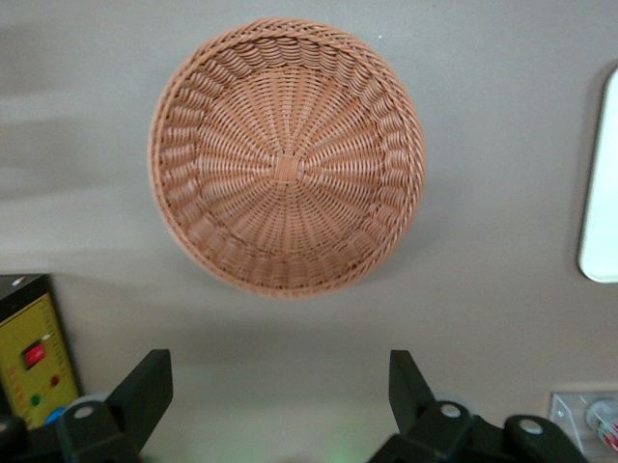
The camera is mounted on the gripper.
the reddish-brown wicker basket at (x=287, y=156) along-axis offset from the gripper tips - 287 mm
